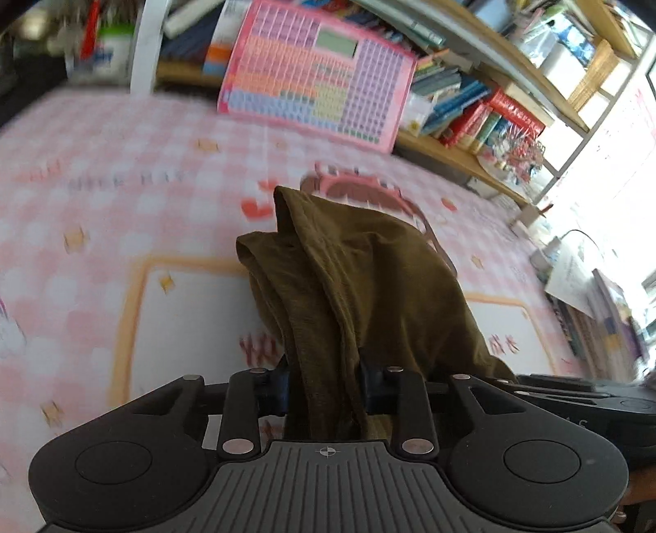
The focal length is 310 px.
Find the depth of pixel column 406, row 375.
97 mm
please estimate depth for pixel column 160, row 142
300 mm
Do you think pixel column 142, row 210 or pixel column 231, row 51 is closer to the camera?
pixel column 142, row 210
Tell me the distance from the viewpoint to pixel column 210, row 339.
194 mm
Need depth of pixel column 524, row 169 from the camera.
621 mm
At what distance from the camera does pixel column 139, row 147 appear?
281 mm
